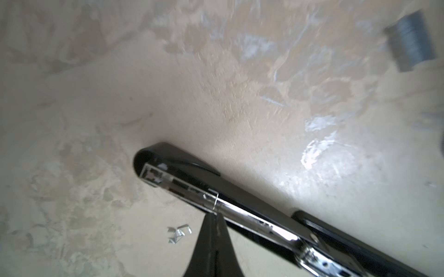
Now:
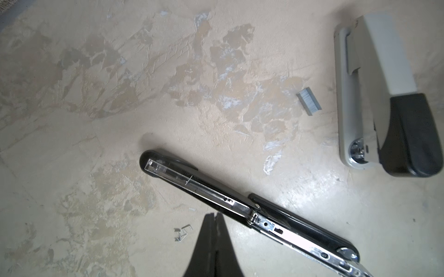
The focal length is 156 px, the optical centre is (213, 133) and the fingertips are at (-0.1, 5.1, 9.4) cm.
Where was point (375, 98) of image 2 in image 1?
out of view
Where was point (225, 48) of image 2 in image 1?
out of view
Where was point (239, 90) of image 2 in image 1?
[274, 23]
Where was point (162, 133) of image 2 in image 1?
[146, 98]
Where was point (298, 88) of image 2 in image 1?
[391, 16]
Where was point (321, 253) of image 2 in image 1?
out of view
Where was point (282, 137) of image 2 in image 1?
[341, 110]
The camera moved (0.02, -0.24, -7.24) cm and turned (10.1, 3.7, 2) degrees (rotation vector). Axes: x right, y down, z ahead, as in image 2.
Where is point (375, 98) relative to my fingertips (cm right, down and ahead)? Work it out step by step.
In image 1: out of view, so can't triangulate
Depth by eye ≈ 14.6 cm
Right of the camera ≈ 15.3 cm
Down from the camera ≈ -3.1 cm
Offset = (right, down, depth) - fingertips = (15.3, -3.1, 14.6) - (-0.1, 5.1, 9.4) = (15.4, -8.2, 5.2) cm
Is that point where the fingertips would close? no
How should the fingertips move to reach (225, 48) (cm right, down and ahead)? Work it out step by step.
In image 1: out of view, so can't triangulate
Depth by eye ≈ 19.0 cm
Right of the camera ≈ 1.6 cm
Down from the camera ≈ -9.8 cm
Offset = (right, down, depth) - fingertips = (1.6, -9.8, 19.0) - (-0.1, 5.1, 9.4) = (1.7, -14.9, 9.6) cm
Is that point where the fingertips would close? no
